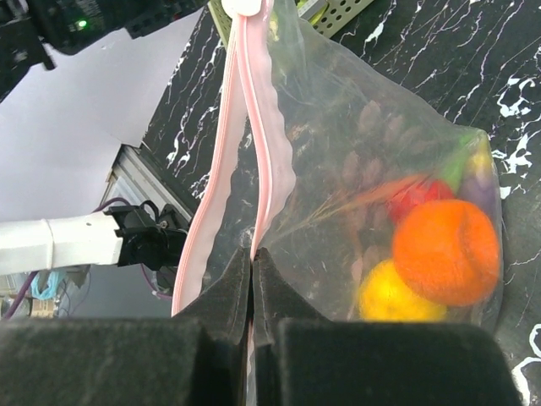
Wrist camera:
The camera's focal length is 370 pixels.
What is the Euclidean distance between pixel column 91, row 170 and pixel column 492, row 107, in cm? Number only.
74.1

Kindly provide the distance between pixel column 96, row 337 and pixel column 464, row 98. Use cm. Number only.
44.6

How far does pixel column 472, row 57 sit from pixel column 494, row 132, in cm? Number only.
8.8

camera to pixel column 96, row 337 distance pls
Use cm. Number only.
3.2

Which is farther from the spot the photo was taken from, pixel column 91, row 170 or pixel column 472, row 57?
pixel column 91, row 170

